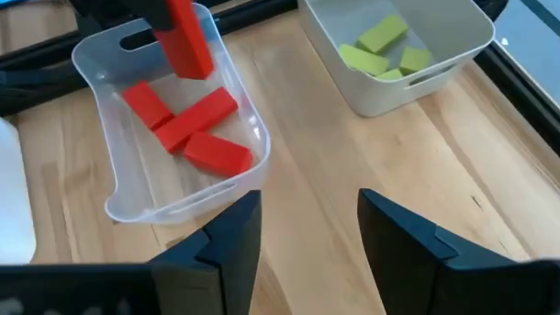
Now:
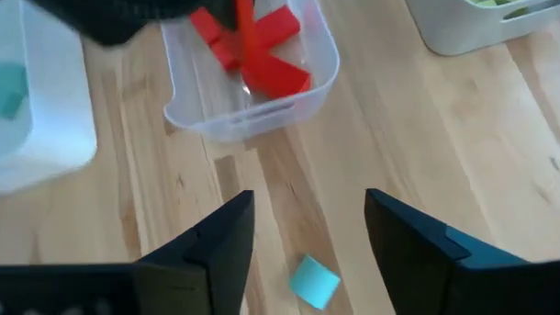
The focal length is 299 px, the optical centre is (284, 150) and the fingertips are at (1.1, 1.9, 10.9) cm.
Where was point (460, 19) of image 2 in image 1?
[371, 90]
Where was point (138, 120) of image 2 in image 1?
[82, 212]
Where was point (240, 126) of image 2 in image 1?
[189, 208]
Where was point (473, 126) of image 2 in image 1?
[403, 177]
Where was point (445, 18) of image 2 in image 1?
[360, 89]
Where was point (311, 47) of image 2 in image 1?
[248, 123]
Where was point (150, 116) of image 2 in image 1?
[95, 206]
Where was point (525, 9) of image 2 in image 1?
[423, 77]
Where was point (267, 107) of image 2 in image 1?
[212, 189]
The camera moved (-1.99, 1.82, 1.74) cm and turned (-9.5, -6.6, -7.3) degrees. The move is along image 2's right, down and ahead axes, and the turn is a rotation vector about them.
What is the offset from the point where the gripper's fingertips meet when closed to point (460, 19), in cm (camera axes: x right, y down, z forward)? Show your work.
Match in image 1: (371, 90)
Lens distortion: small
With the camera's turn undone = (371, 90) rotated by (9.5, 6.6, 7.3) degrees = (426, 47)
Parallax in x = 426 - 460 = -34 px
Pixels from centre = 426 - 284 = 142 px
Depth = (focal length * move right - pixels from centre * move ahead) / parallax = (299 * (-1.99) - 142 * 1.74) / (-34) = (-595.01 - 247.08) / (-34) = -842.09 / (-34) = 24.8 cm
Right of the camera ≈ 14.7 cm
Down from the camera ≈ -11.0 cm
From the fingertips = (right, down, depth) - fingertips = (14.7, -11.0, 24.8) - (1.1, 1.9, 10.9) = (13.6, -12.9, 13.9) cm
Between the fingers? no
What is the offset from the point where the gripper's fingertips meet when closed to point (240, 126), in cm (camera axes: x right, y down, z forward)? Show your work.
Match in image 1: (189, 208)
Lens distortion: small
With the camera's turn undone = (189, 208) rotated by (9.5, 6.6, 7.3) degrees = (224, 147)
Parallax in y = 147 - 126 = 21 px
Pixels from centre = 147 - 150 = -3 px
Depth = (focal length * move down - pixels from centre * move ahead) / parallax = (299 * 1.82 - (-3) * 1.74) / 21 = (544.18 - (-5.22)) / 21 = 549.4 / 21 = 26.2 cm
Right of the camera = (x - centre x) * depth / focal length = (240 - 284) * 26.2 / 299 = -3.9 cm
Down from the camera = (y - centre y) * depth / focal length = (126 - 150) * 26.2 / 299 = -2.1 cm
From the fingertips = (right, down, depth) - fingertips = (-3.9, -2.1, 26.2) - (1.1, 1.9, 10.9) = (-5.0, -4.0, 15.3) cm
Between the fingers? no
